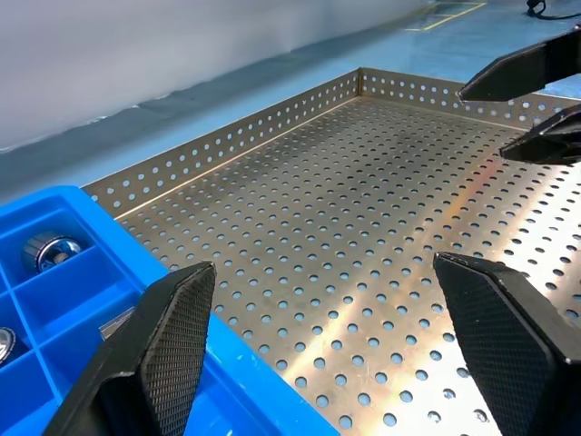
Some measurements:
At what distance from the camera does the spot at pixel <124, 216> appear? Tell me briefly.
Looks like 13.6 in.
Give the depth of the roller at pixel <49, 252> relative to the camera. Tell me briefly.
Somewhere near 9.6 in.
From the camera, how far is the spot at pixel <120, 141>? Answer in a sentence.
It's roughly 19.2 in from the lens.
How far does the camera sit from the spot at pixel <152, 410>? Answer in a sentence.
That's 2.5 in.
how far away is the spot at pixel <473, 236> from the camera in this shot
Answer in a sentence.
The spot at pixel <473, 236> sits about 11.1 in away.
